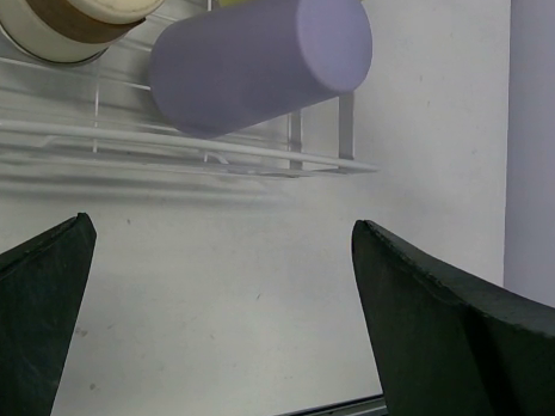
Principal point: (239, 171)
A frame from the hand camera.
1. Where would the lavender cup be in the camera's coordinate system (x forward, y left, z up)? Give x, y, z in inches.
9.6, -0.4, 2.4
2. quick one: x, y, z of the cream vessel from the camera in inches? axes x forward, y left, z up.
9.3, 4.2, 3.0
